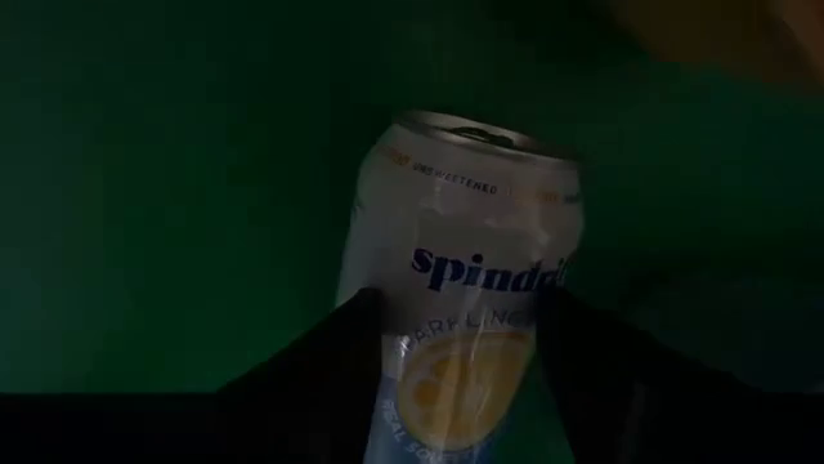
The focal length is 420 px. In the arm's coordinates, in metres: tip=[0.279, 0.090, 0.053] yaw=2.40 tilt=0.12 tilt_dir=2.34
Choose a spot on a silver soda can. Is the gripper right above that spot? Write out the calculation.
Silver soda can: at (468, 214)
Where the gripper would land: (453, 309)
Offset right in the picture ≈ 0.002 m
Offset up in the picture ≈ 0.028 m
Picture right, in the arm's axes = (cos(yaw), sin(yaw)) = (cos(2.40), sin(2.40)) = (-0.737, 0.675)
Picture up, in the arm's axes = (-sin(yaw), cos(yaw)) = (-0.675, -0.737)
Move = offset right · picture right + offset up · picture up = 0.002 · (-0.737, 0.675) + 0.028 · (-0.675, -0.737) = (-0.020, -0.019) m
Target = tip + move = (0.279, 0.090) + (-0.020, -0.019) = (0.259, 0.071) m
Distance to move = √((-0.020)² + (-0.019)²) = 0.028 m
Lined up (within 0.02 m)? 0.028 ≥ 0.02, so no
